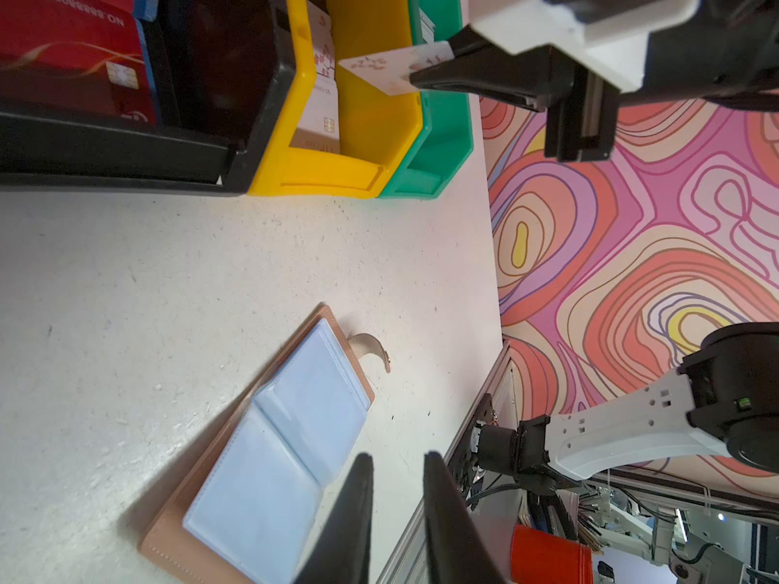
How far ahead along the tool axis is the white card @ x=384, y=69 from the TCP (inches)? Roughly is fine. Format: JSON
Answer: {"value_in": 6}
